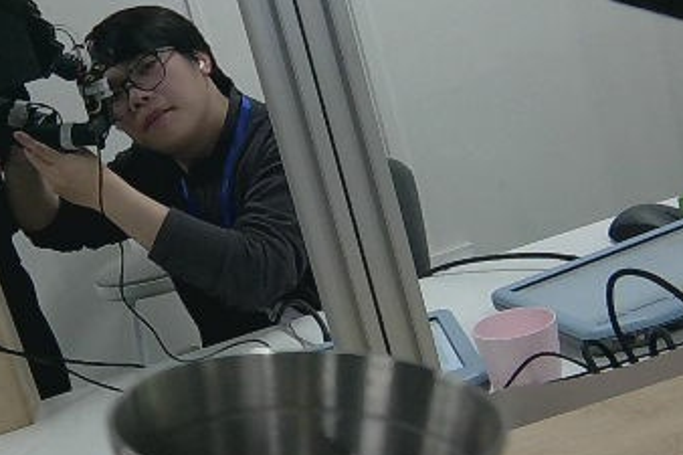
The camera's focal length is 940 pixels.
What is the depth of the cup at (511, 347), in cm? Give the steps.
Physical size ≈ 6.8 cm
Edge pixels: (480, 352), (558, 340)
Size in pixels = sqrt((558 - 480)^2 + (352 - 340)^2) = 79 px
Distance = focal length * physical size / size in pixels = 940 * 6.8 / 79 = 80.9 cm
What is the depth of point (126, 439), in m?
0.258
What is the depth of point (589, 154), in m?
2.663
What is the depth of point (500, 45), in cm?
257.9
